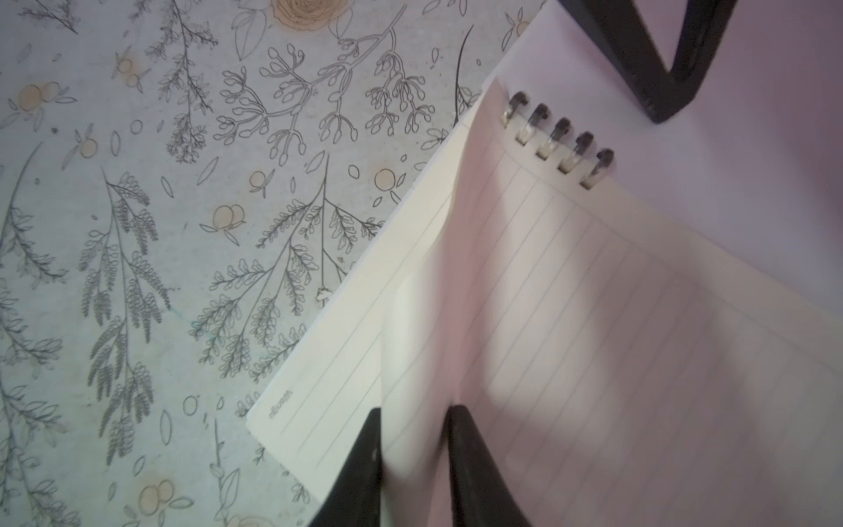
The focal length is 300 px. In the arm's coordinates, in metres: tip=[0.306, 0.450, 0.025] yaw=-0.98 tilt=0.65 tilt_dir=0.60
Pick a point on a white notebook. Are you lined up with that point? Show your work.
White notebook: at (642, 370)
Spot straight below the gripper: (418, 426)
Gap right in the image ≈ 0.078 m
Gap up in the image ≈ 0.016 m
Image right, in the arm's axes = (cos(yaw), sin(yaw)) = (cos(-0.98), sin(-0.98)) = (0.557, -0.830)
Image up, in the arm's axes = (-sin(yaw), cos(yaw)) = (0.830, 0.557)
Move = gap right · image right + gap up · image up = 0.078 · (0.557, -0.830) + 0.016 · (0.830, 0.557) = (0.057, -0.056) m
Goal = tip + move = (0.306, 0.450) + (0.057, -0.056) = (0.363, 0.394) m
Length of the move = √(0.057² + (-0.056)²) = 0.080 m
Lined up (within 0.02 m)? 0.080 ≥ 0.02, so no
